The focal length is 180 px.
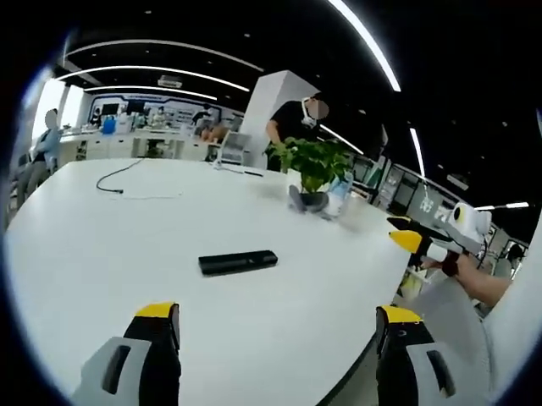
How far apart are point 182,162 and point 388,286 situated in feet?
3.53

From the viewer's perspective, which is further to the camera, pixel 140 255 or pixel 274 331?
pixel 140 255

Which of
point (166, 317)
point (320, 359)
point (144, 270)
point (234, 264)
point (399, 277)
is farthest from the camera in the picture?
point (399, 277)

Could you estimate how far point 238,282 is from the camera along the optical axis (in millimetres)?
273

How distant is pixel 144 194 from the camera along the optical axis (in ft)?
1.37

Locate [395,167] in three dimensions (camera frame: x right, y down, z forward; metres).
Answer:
(4.045, -1.781, 5.205)

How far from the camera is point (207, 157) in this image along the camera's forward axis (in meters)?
2.48

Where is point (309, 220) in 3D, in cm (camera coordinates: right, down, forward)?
(10.4, 0.7, 63.6)

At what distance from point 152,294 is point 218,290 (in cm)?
10.3

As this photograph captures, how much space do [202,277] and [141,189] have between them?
0.41m

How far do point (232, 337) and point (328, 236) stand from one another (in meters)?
0.44

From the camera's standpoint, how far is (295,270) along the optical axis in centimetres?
35.0

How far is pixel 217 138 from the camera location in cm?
248.4

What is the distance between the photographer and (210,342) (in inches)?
6.39

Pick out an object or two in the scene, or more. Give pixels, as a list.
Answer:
- white table [102,254]

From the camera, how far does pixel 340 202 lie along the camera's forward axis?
2.369 ft

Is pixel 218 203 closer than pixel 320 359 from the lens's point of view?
No

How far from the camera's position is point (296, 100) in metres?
2.67
